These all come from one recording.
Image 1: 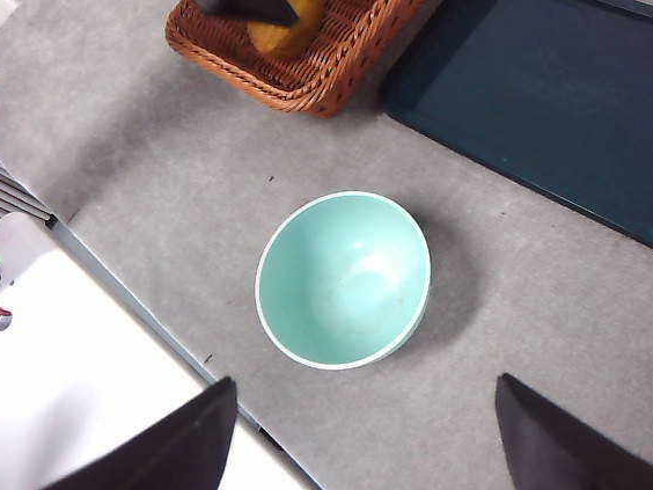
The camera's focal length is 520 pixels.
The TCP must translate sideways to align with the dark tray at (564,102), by 0.144m right.
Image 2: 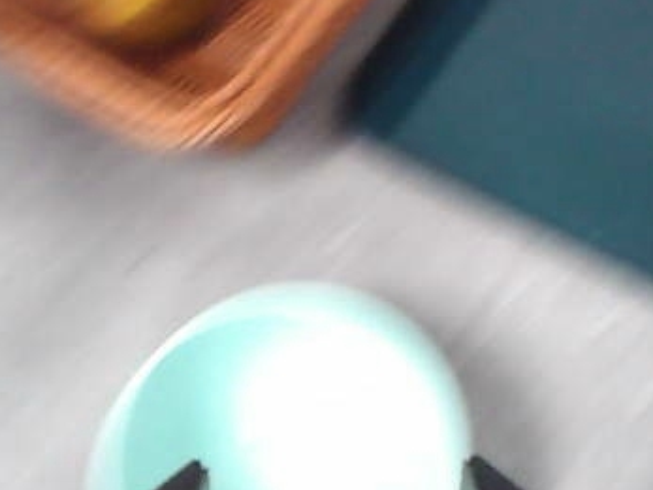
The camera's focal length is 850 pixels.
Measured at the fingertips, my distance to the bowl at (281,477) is 0.205m.
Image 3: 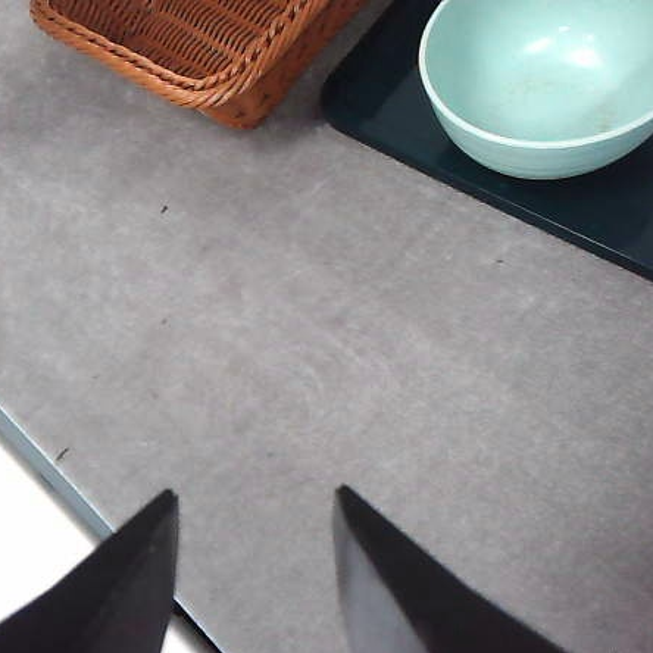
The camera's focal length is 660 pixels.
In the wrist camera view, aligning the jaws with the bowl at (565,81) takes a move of 0.160m right and 0.077m up.
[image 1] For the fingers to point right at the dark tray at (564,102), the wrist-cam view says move up.
